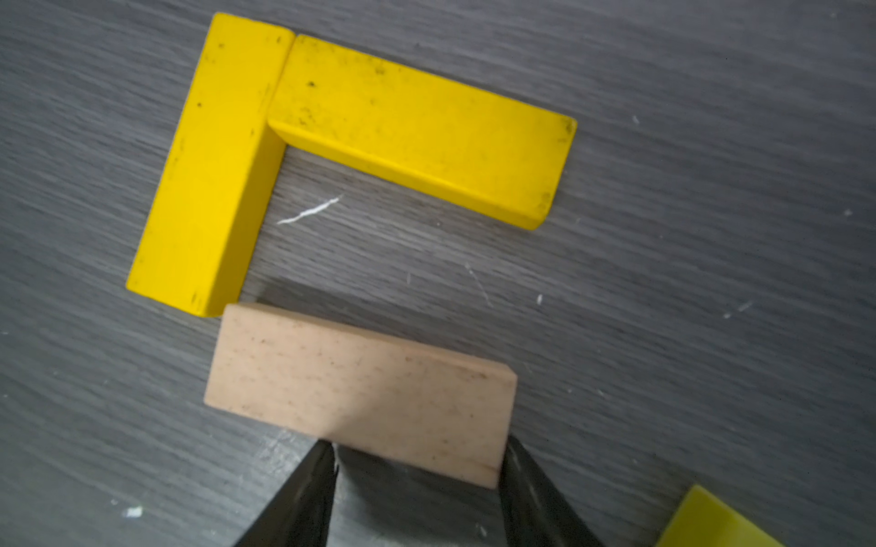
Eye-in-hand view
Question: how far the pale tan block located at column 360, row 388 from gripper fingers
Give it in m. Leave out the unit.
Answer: 0.03

